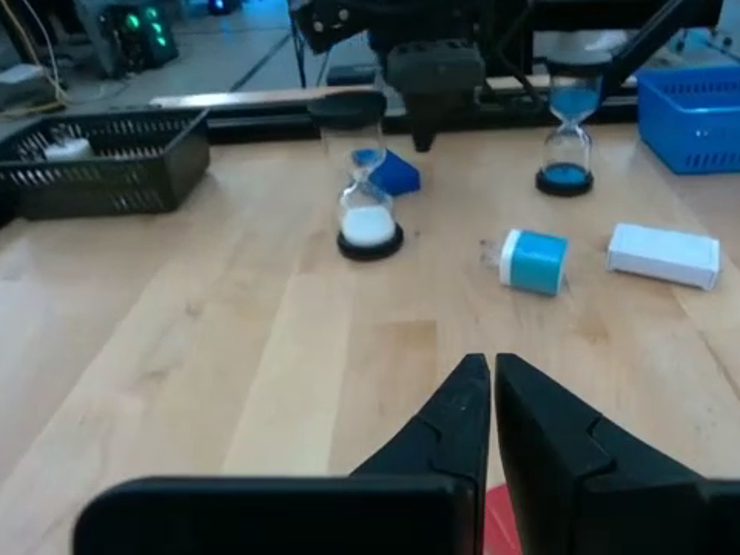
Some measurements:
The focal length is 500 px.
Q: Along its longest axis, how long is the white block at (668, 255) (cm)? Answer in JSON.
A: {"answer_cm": 6.1}
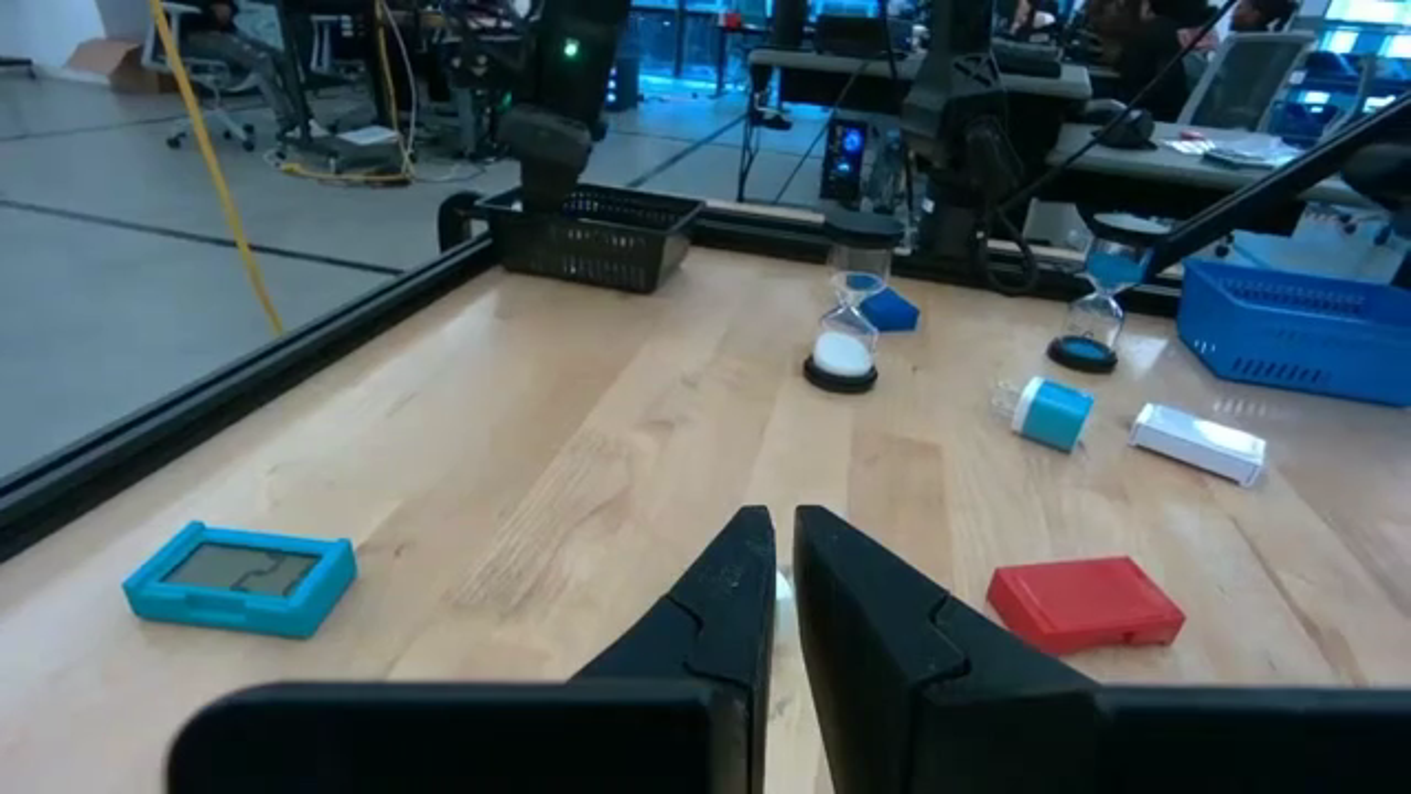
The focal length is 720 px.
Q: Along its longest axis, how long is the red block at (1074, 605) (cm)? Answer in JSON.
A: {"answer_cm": 6.5}
